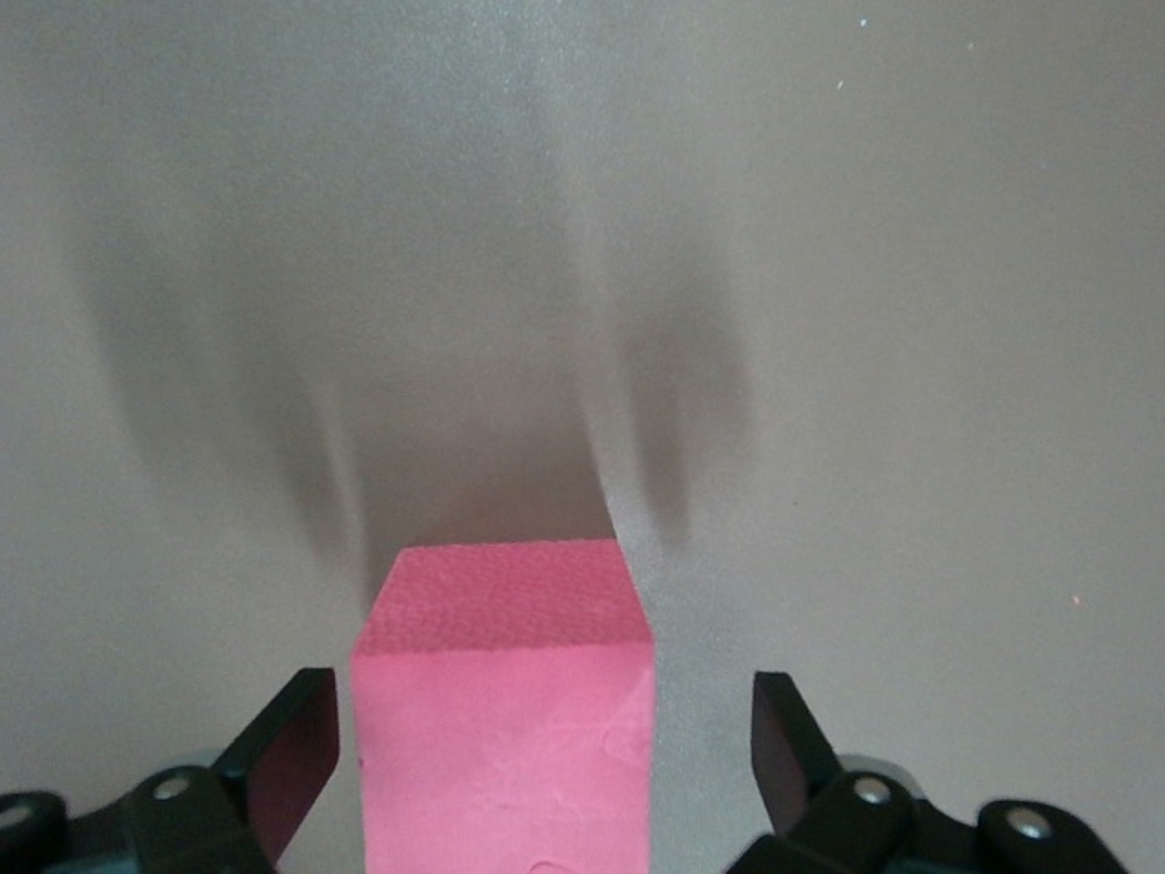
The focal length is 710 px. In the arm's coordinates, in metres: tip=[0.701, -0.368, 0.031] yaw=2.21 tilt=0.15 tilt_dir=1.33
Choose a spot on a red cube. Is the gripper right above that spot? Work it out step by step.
Red cube: pixel (501, 703)
Where the gripper would land: (544, 711)
Error right in the picture: about -0.009 m
Error up in the picture: about 0.020 m
Picture right, in the arm's axes = (cos(yaw), sin(yaw)) = (cos(2.21), sin(2.21)) = (-0.597, 0.803)
Picture up, in the arm's axes = (-sin(yaw), cos(yaw)) = (-0.803, -0.597)
Move = error right * picture right + error up * picture up = -0.009 * (-0.597, 0.803) + 0.020 * (-0.803, -0.597) = (-0.011, -0.019) m
Target = tip + move = (0.701, -0.368) + (-0.011, -0.019) = (0.690, -0.387) m
Distance to move = sqrt((-0.011)^2 + (-0.019)^2) = 0.022 m
Lined up (within 0.02 m)? 0.022 >= 0.02, so no
